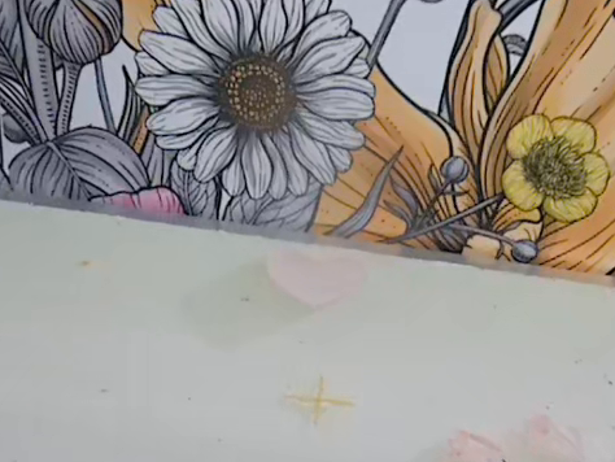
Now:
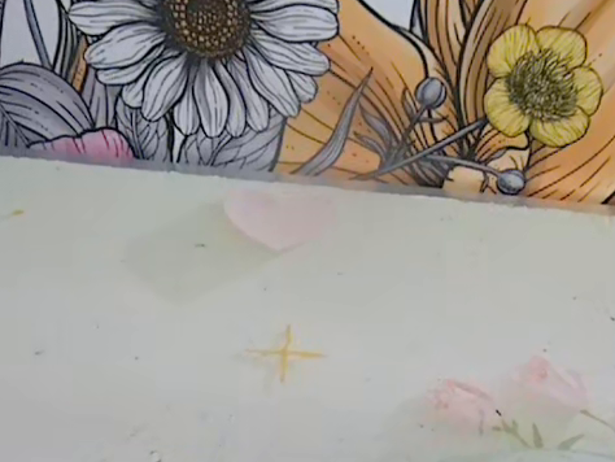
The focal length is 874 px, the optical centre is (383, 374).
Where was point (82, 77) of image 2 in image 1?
[143, 141]
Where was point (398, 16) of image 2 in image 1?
[428, 101]
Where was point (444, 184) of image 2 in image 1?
[463, 251]
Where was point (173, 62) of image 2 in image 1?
[224, 132]
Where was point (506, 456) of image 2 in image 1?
out of view
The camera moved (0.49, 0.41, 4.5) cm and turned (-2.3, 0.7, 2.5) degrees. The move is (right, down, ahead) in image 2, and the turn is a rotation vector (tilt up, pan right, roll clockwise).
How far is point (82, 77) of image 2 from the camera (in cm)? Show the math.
Match in image 1: (143, 141)
Lens distortion: small, but non-square pixels can throw off triangulation
Depth ≈ 44.0 cm
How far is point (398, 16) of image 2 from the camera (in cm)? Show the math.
Match in image 1: (428, 101)
Lens distortion: small, but non-square pixels can throw off triangulation
Depth ≈ 41.6 cm
